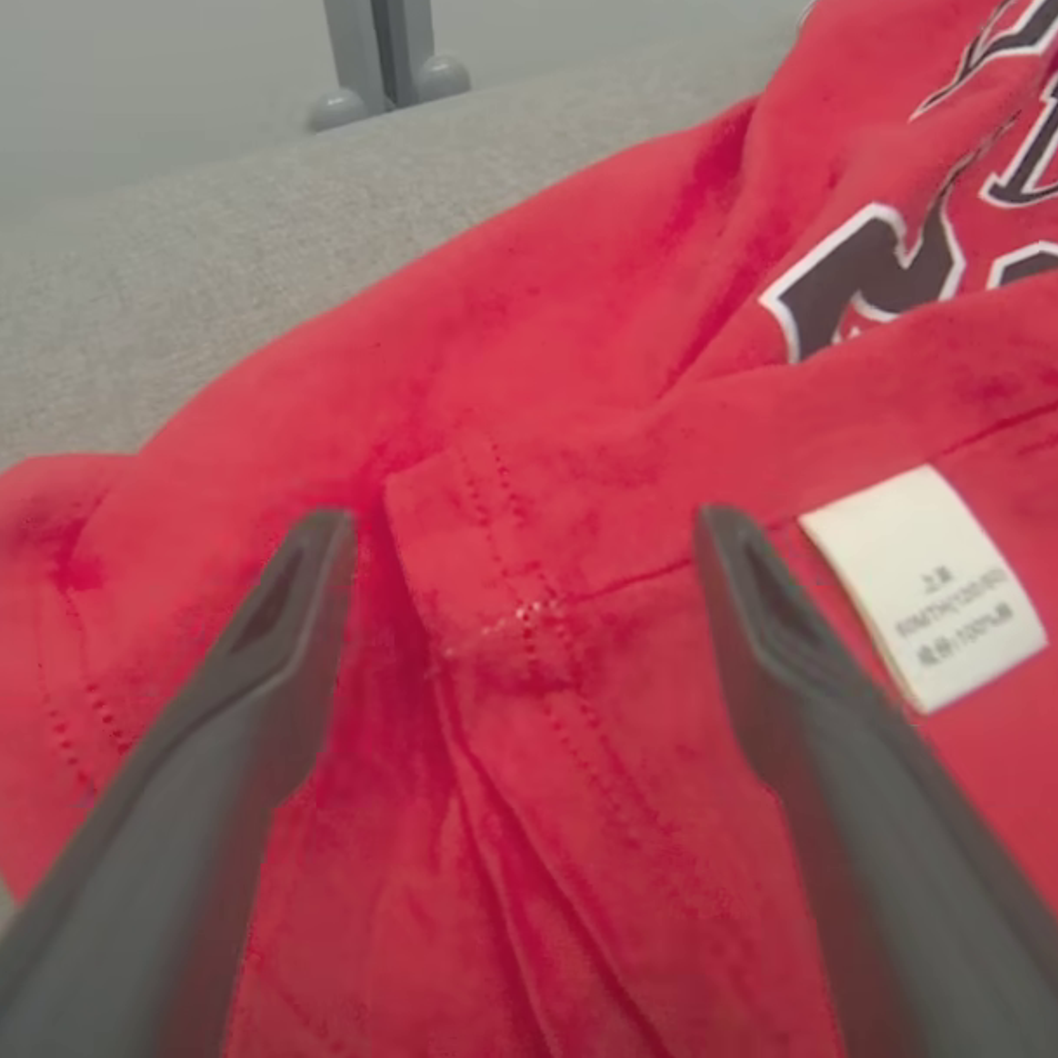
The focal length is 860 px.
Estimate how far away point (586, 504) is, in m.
0.124
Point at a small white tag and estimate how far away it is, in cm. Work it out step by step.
Pixel: (912, 556)
Endpoints: (870, 487), (988, 680)
Span in pixels = sqrt((988 - 870)**2 + (680 - 487)**2) = 226 px
Physical span ~ 3.1 cm
Depth = focal length * physical span / span in pixels = 860 * 3.1 / 226 = 11.8 cm
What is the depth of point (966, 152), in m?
0.177
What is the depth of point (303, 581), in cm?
9.0
